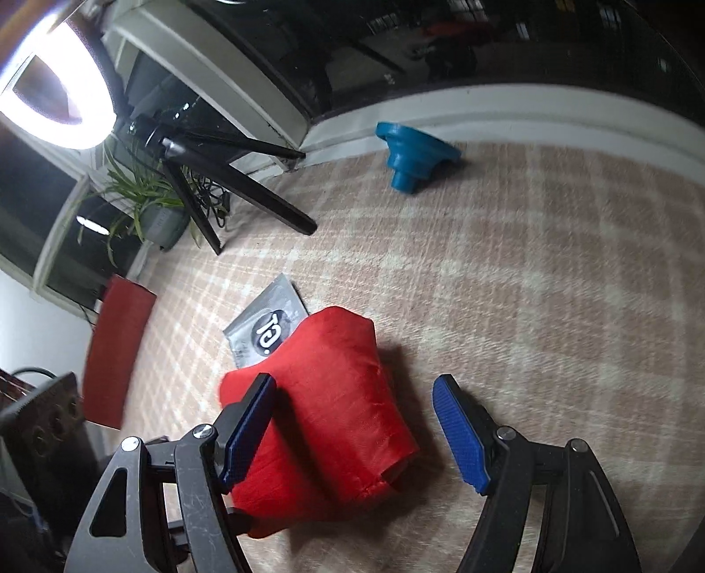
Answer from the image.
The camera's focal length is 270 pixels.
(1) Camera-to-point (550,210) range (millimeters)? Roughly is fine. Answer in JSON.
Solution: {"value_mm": 124}
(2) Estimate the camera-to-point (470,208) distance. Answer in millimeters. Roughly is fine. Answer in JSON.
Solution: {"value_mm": 156}
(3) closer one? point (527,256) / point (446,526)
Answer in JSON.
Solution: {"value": "point (446,526)"}
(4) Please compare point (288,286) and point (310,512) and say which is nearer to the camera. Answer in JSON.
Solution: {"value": "point (310,512)"}
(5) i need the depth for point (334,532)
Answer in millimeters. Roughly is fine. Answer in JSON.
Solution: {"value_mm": 117}
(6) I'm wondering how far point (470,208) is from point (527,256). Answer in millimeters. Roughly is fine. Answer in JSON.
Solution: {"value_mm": 51}
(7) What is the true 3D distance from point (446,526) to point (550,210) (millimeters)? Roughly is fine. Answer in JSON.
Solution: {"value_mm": 181}
